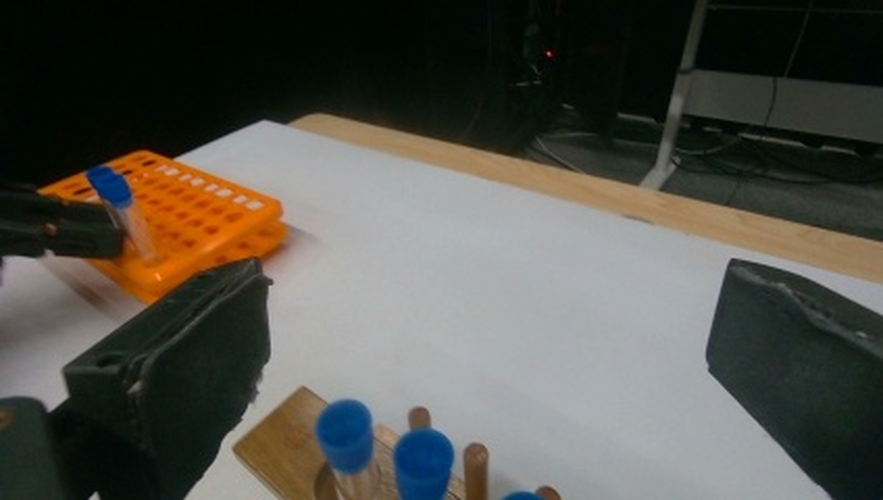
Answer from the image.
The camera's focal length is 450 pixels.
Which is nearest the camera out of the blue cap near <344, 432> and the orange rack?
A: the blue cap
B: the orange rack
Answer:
A
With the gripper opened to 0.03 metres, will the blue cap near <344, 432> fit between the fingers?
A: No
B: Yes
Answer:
B
